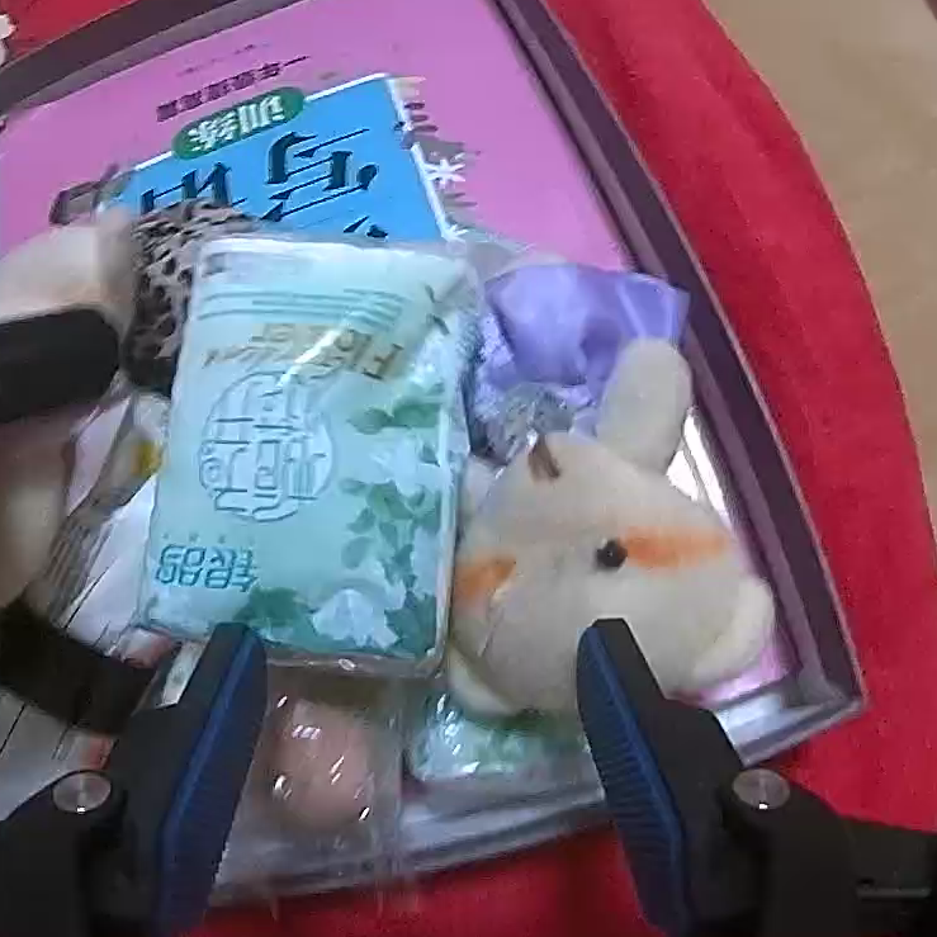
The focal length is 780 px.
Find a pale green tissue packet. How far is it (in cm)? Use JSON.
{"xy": [311, 471], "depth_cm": 12.9}
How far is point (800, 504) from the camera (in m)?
0.15
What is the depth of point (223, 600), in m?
0.12
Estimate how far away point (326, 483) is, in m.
0.13
